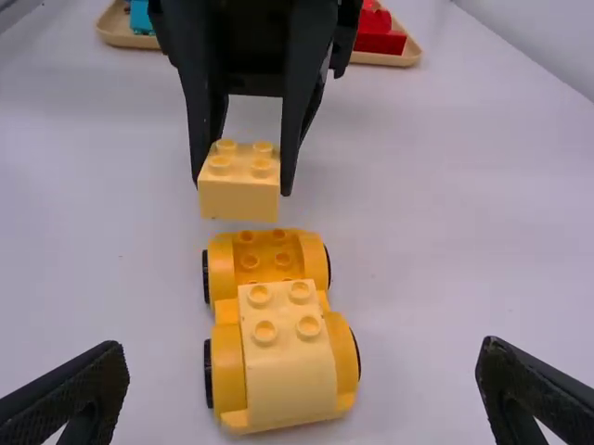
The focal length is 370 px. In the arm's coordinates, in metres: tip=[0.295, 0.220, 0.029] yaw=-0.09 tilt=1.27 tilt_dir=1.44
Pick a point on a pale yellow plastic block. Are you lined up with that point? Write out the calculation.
Pale yellow plastic block: pixel (289, 370)
Going straight down, the gripper lands at: (286, 414)
Offset right in the picture: about 0.000 m
Offset up in the picture: about 0.012 m
Picture right, in the arm's axes = (cos(yaw), sin(yaw)) = (cos(-0.09), sin(-0.09)) = (0.996, -0.090)
Picture up, in the arm's axes = (-sin(yaw), cos(yaw)) = (0.090, 0.996)
Move = offset right * picture right + offset up * picture up = 0.000 * (0.996, -0.090) + 0.012 * (0.090, 0.996) = (0.001, 0.012) m
Target = tip + move = (0.295, 0.220) + (0.001, 0.012) = (0.296, 0.232) m
Distance to move = sqrt(0.001^2 + 0.012^2) = 0.012 m
Lined up (within 0.02 m)? 0.012 < 0.02, so yes
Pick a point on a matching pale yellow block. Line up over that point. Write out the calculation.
Matching pale yellow block: pixel (238, 193)
Going straight down, the gripper lands at: (286, 414)
Offset right in the picture: about -0.024 m
Offset up in the picture: about 0.067 m
Picture right, in the arm's axes = (cos(yaw), sin(yaw)) = (cos(-0.09), sin(-0.09)) = (0.996, -0.090)
Picture up, in the arm's axes = (-sin(yaw), cos(yaw)) = (0.090, 0.996)
Move = offset right * picture right + offset up * picture up = -0.024 * (0.996, -0.090) + 0.067 * (0.090, 0.996) = (-0.018, 0.069) m
Target = tip + move = (0.295, 0.220) + (-0.018, 0.069) = (0.277, 0.289) m
Distance to move = sqrt((-0.018)^2 + 0.069^2) = 0.071 m
Already lined up (within 0.02 m)? 0.071 >= 0.02, so no
